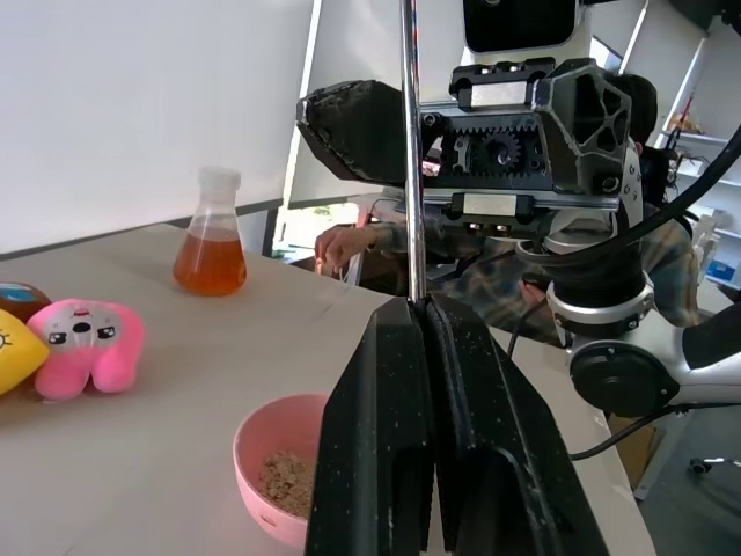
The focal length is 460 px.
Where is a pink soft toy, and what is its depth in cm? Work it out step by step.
Position in the image: (92, 343)
Endpoints: (82, 299), (92, 385)
Size in the image = √((92 - 82)² + (385 - 299)²) = 87 px
Real size ≈ 7.7 cm
Depth = focal length · real size / size in the image = 460 · 7.7 / 87 = 40.7 cm
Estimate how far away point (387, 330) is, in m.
0.075
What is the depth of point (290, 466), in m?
0.347
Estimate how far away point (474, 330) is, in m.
0.076
